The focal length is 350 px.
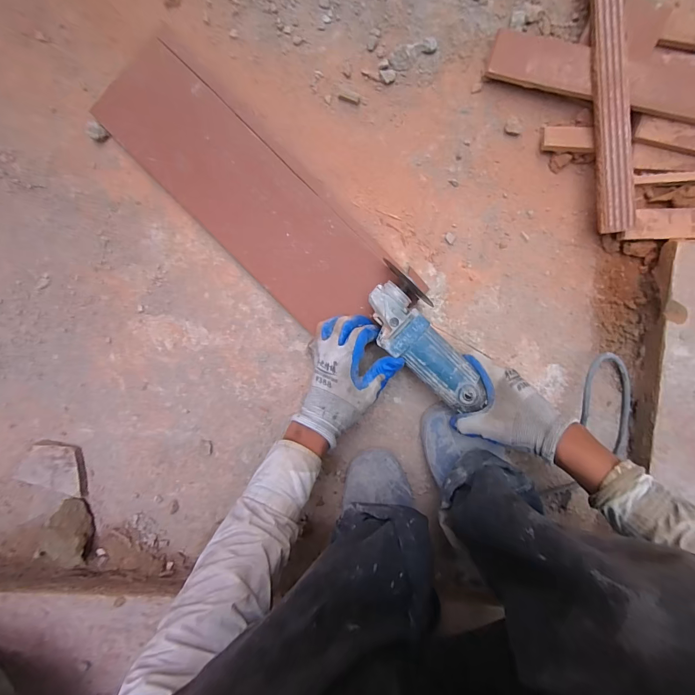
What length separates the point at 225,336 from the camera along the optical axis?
529 millimetres

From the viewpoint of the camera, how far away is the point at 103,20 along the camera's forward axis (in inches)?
18.49

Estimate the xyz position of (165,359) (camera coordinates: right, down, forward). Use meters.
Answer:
(-0.267, 0.014, 0.539)

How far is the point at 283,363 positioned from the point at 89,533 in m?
0.39

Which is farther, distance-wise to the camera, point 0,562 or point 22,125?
point 0,562

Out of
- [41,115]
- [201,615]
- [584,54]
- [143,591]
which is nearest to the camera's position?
[201,615]

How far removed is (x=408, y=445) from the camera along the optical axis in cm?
53.5

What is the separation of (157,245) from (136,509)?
0.40m

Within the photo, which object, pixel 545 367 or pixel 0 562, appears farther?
pixel 0 562

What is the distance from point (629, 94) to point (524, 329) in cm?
31.0

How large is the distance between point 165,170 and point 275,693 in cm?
55.5

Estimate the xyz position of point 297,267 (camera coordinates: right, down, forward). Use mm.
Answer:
(-68, -113, 489)

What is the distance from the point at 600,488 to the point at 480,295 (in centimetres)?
26.4

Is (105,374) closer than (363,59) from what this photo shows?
No

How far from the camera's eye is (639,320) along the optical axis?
470mm

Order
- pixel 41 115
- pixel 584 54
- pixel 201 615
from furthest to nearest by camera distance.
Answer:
pixel 41 115 > pixel 584 54 > pixel 201 615

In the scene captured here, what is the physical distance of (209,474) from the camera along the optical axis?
563 millimetres

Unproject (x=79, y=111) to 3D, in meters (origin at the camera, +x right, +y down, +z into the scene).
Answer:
(-0.370, -0.329, 0.491)

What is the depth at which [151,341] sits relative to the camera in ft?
1.76

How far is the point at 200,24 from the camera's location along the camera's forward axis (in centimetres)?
45.7

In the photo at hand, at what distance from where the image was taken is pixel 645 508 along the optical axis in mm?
326

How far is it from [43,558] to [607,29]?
106.3 centimetres

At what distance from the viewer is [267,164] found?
0.47 meters
